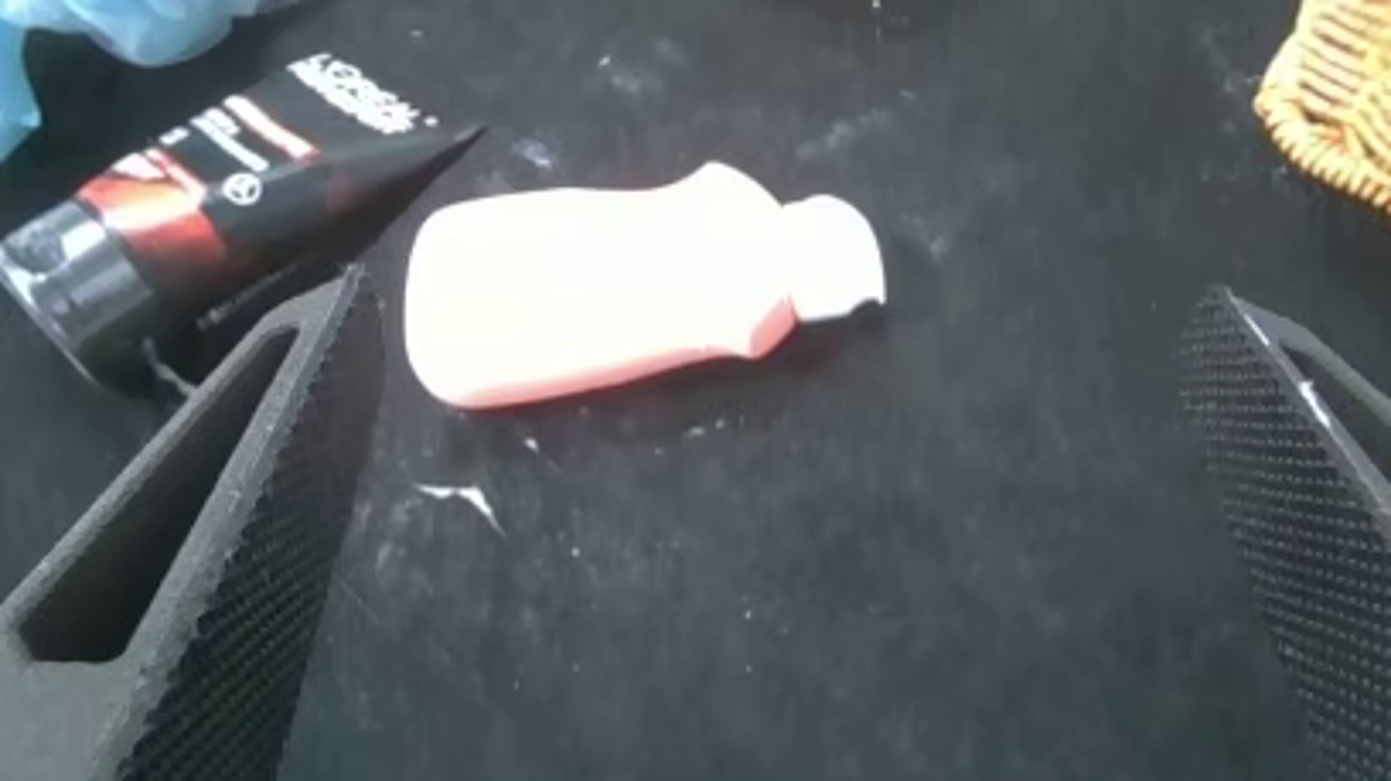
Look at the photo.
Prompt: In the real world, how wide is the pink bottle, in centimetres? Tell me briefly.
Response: Width-wise, the pink bottle comes in at 4.8 cm.

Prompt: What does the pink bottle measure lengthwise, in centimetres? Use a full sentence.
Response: Taking its longest dimension, the pink bottle measures about 11.9 cm.

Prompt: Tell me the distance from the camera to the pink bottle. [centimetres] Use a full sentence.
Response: From the lens, the pink bottle is about 26.4 cm away.

